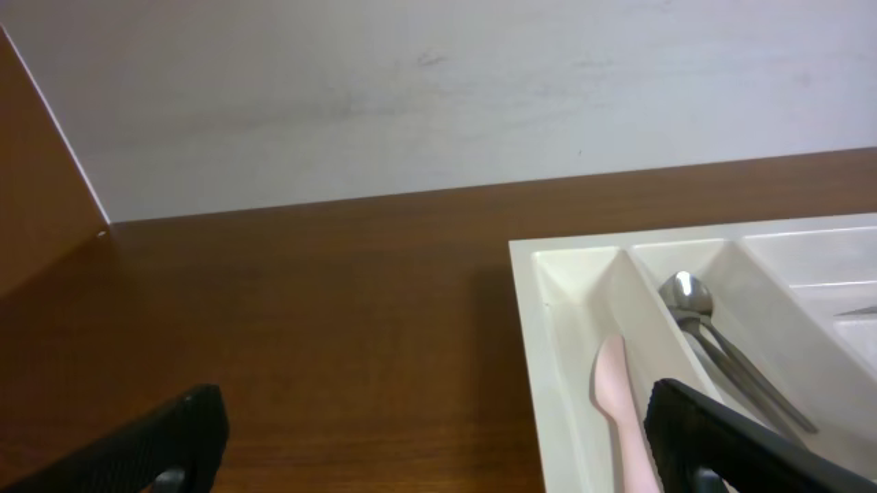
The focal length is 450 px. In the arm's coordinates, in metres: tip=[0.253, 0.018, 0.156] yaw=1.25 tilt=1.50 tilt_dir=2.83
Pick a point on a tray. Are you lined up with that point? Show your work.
Tray: at (789, 336)
Going straight down, the gripper lands: below the picture
Offset right in the picture ~ 0.208 m
Offset up in the picture ~ 0.148 m
Picture right, in the arm's axes = (cos(yaw), sin(yaw)) = (cos(1.25), sin(1.25)) = (0.315, 0.949)
Picture up, in the arm's axes = (-sin(yaw), cos(yaw)) = (-0.949, 0.315)
Move = offset right * picture right + offset up * picture up = 0.208 * (0.315, 0.949) + 0.148 * (-0.949, 0.315) = (-0.075, 0.244) m
Target = tip + move = (0.253, 0.018) + (-0.075, 0.244) = (0.178, 0.262) m
Length of the move = sqrt((-0.075)**2 + 0.244**2) = 0.255 m
Lined up (within 0.02 m)? 0.255 >= 0.02, so no
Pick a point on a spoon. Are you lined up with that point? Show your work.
Spoon: at (683, 292)
Going straight down, the gripper lands: below the picture
Offset right in the picture ~ 0.177 m
Offset up in the picture ~ 0.222 m
Picture right, in the arm's axes = (cos(yaw), sin(yaw)) = (cos(1.25), sin(1.25)) = (0.315, 0.949)
Picture up, in the arm's axes = (-sin(yaw), cos(yaw)) = (-0.949, 0.315)
Move = offset right * picture right + offset up * picture up = 0.177 * (0.315, 0.949) + 0.222 * (-0.949, 0.315) = (-0.155, 0.238) m
Target = tip + move = (0.253, 0.018) + (-0.155, 0.238) = (0.098, 0.256) m
Length of the move = sqrt((-0.155)**2 + 0.238**2) = 0.284 m
Lined up (within 0.02 m)? 0.284 >= 0.02, so no
